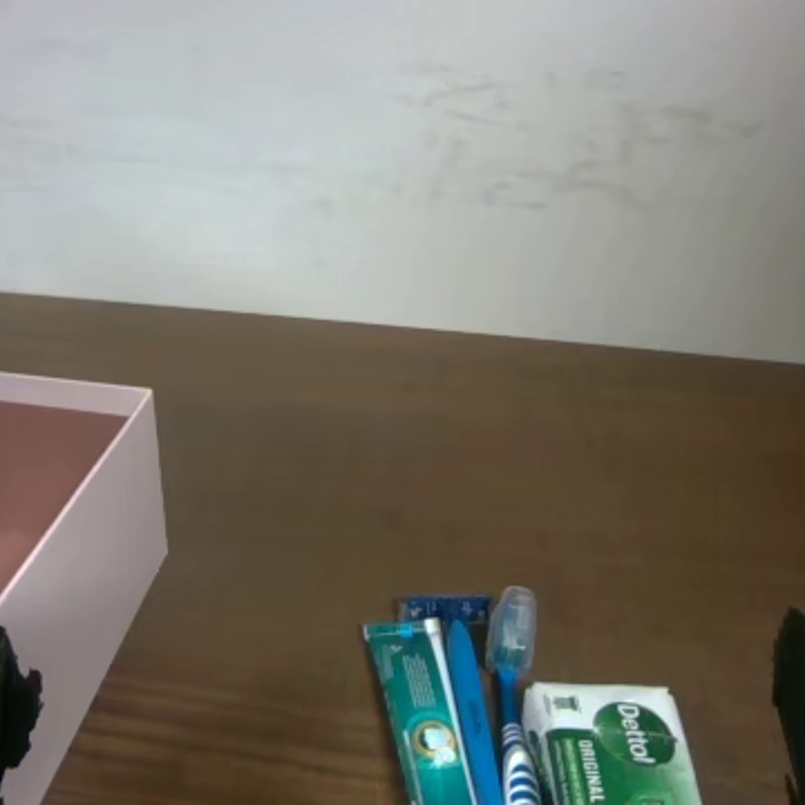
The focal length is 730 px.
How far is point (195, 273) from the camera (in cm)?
62.8
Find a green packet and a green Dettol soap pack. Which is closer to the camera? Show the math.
Green packet: pixel (405, 645), depth ≈ 30.5 cm
Green Dettol soap pack: pixel (604, 727), depth ≈ 25.1 cm
Depths: 25.1 < 30.5
Answer: green Dettol soap pack
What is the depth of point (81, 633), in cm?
26.1
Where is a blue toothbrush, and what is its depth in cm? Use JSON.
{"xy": [515, 616], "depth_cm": 30.6}
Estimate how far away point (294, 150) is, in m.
0.57
